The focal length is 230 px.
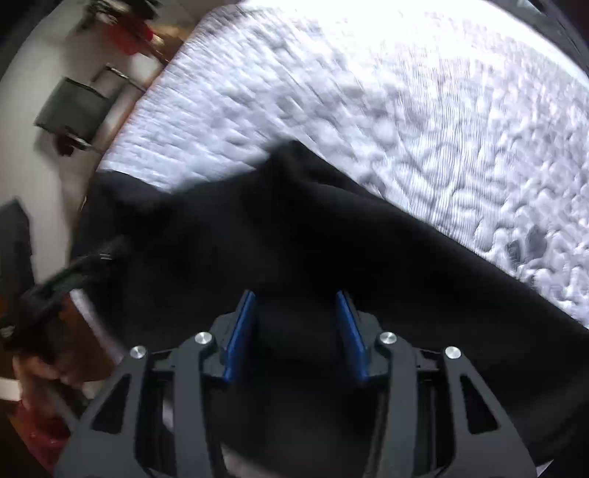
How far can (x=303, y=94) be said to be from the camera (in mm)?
193

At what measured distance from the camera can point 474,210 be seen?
0.372ft

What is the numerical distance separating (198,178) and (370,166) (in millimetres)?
164

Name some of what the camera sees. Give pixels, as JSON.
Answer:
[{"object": "dark chair", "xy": [74, 107]}]

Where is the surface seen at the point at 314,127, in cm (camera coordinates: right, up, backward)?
(1.5, 9.8, -17.5)

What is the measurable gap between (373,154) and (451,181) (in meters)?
0.06

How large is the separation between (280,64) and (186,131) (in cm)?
14.8

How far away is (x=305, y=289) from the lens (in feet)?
0.43

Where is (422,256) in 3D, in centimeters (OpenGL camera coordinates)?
(7.2, -0.8, -11.5)

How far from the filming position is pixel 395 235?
0.403 feet

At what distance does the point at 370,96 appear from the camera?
161 mm

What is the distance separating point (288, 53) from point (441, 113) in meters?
0.22

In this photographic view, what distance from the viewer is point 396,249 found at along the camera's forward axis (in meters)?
0.12

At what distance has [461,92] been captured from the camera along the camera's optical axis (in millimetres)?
131

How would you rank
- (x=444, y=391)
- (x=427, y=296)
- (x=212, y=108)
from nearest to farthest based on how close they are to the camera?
(x=444, y=391)
(x=427, y=296)
(x=212, y=108)

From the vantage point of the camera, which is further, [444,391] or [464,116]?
[464,116]

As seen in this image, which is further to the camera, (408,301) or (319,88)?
(319,88)

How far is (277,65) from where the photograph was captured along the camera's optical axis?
0.729 feet
